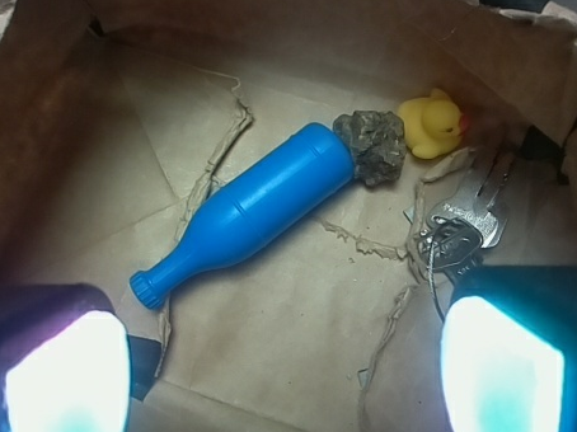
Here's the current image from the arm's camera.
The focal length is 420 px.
Moving the yellow duck horizontally to reach the blue bottle: right or left?
Answer:
left
In camera-relative terms, what left/right, up/down and forward/back movement carries the yellow duck located at <436, 125> to the position of the dark lumpy rock located at <371, 134>? Answer in inches.
Answer:
left: 1.2 inches / down: 0.2 inches / back: 0.1 inches
Using the yellow duck as the anchor, which vertical direction in the image is the blue bottle? Answer up or down.
Answer:
down
Is the blue bottle narrow enough to fit in the gripper, which opens to 0.6 inches? Reply YES or NO.
Answer:
NO
